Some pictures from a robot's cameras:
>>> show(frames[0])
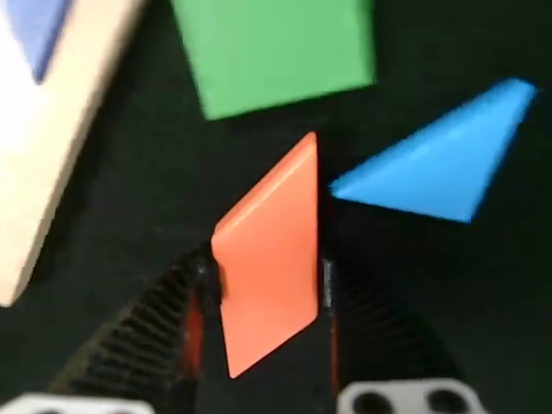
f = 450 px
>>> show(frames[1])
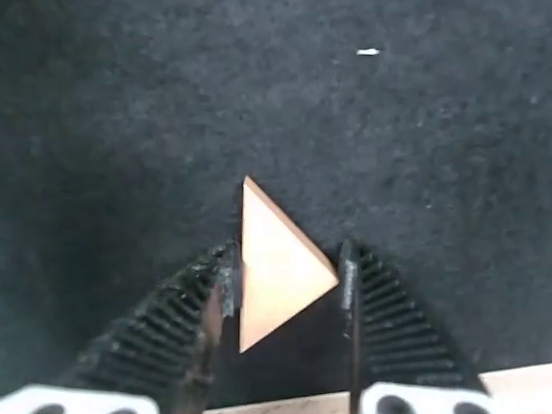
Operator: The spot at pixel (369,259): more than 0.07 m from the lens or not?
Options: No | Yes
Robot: Yes
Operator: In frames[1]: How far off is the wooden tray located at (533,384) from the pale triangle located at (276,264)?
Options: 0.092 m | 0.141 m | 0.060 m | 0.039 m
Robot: 0.092 m
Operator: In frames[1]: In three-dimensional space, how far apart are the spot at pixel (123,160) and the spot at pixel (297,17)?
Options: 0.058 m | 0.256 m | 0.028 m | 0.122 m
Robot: 0.058 m
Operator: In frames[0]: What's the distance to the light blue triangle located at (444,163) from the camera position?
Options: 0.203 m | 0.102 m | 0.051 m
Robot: 0.102 m
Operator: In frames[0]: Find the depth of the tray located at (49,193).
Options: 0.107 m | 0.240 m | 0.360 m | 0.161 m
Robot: 0.107 m
